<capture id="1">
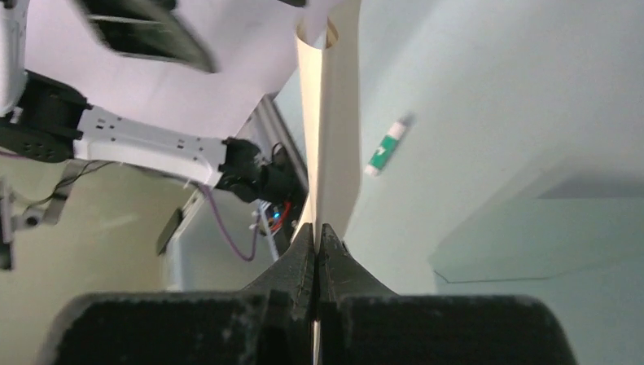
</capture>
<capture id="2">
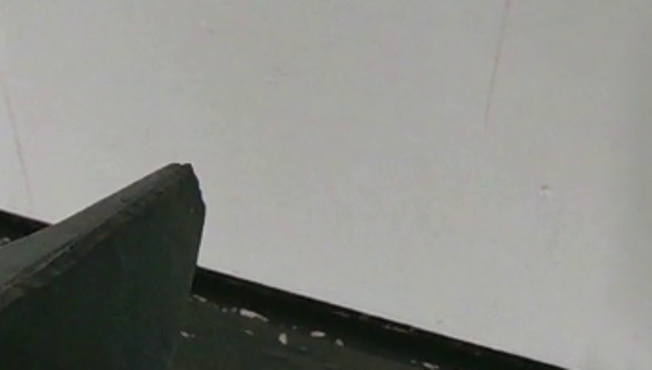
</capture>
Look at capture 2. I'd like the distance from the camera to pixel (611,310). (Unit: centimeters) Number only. 31.0
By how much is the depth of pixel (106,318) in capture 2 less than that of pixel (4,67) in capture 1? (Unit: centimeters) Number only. 22.2
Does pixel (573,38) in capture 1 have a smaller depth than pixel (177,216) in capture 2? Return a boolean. False
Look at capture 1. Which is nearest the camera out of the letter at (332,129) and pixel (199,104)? letter at (332,129)
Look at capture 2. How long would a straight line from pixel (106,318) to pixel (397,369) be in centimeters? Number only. 25.7
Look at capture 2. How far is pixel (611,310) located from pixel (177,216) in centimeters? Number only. 21.9
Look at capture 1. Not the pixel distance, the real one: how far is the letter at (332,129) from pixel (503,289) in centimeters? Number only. 28.3
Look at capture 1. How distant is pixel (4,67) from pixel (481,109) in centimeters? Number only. 50.6
